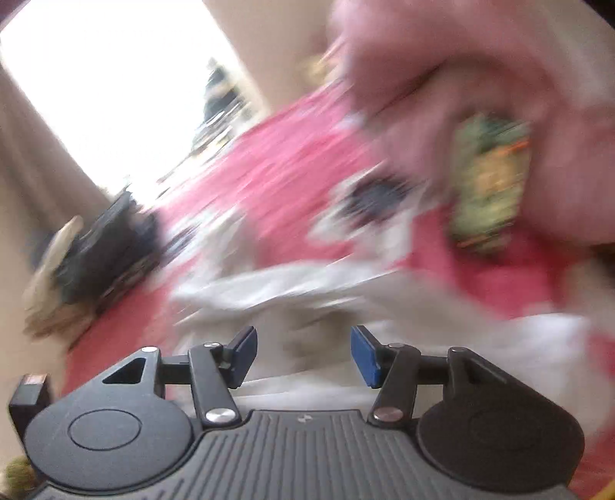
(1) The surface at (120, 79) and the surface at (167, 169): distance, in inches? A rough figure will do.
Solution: 45
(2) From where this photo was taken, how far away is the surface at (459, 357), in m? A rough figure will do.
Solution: 0.08
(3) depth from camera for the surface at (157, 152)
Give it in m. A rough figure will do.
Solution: 2.46
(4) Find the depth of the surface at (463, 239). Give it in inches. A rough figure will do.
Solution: 11
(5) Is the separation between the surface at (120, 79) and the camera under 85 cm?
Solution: No.
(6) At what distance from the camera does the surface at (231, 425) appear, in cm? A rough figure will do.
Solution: 6
